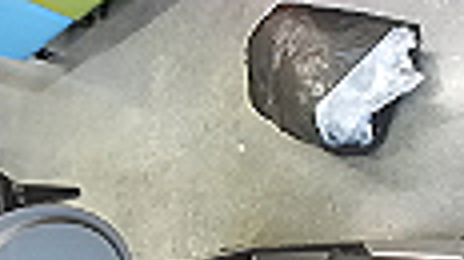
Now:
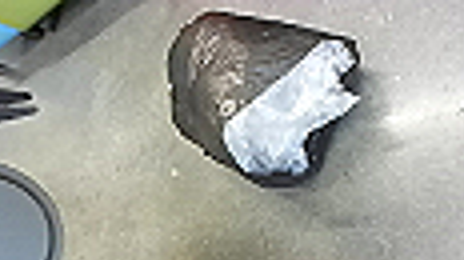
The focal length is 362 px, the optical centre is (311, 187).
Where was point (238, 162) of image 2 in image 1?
[321, 136]
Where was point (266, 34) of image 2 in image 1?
[343, 22]
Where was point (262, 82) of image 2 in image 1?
[344, 65]
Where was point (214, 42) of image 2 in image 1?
[298, 31]
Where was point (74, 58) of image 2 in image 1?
[127, 44]
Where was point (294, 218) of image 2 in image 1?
[360, 183]
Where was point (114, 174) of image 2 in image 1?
[178, 150]
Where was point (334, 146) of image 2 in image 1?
[396, 120]
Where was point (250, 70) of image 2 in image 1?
[333, 55]
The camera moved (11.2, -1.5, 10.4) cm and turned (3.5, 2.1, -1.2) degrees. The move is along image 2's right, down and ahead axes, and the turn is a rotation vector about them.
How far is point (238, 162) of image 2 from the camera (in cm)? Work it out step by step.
Match in image 1: (321, 136)
Lens distortion: small
Corrected for the turn = (321, 136) rotated by (-3.5, -2.1, 1.2) degrees = (309, 158)
Disparity in x = 309 - 238 = 71 px
Pixels from centre = 309 - 311 = -2 px
Depth = (focal length * move right - pixels from centre * move ahead) / disparity = (362 * 11.2 - (-2) * 10.4) / 71 = (4054.4 - (-20.8)) / 71 = 4075.2 / 71 = 57.4 cm
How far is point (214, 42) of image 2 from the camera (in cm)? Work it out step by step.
Match in image 1: (298, 31)
Lens distortion: small
Corrected for the turn = (298, 31) rotated by (-3.5, -2.1, 1.2) degrees = (288, 56)
Disparity in x = 288 - 214 = 74 px
Pixels from centre = 288 - 311 = -23 px
Depth = (focal length * move right - pixels from centre * move ahead) / disparity = (362 * 11.2 - (-23) * 10.4) / 74 = (4054.4 - (-239.2)) / 74 = 4293.6 / 74 = 58.0 cm
